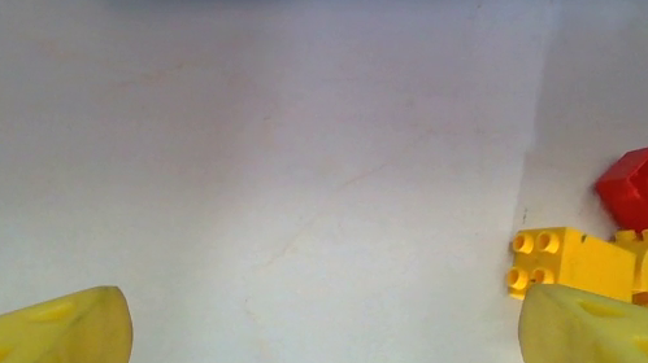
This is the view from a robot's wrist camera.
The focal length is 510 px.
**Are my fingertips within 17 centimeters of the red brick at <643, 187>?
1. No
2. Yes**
1

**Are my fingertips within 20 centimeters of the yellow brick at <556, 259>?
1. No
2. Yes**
2

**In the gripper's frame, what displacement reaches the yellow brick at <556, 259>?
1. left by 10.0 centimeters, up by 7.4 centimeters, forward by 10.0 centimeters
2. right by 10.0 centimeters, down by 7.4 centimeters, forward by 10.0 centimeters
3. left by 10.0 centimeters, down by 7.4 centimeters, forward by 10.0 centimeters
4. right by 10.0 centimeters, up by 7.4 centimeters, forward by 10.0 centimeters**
2

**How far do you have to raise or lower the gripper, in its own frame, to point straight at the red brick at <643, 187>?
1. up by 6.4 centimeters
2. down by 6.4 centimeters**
2

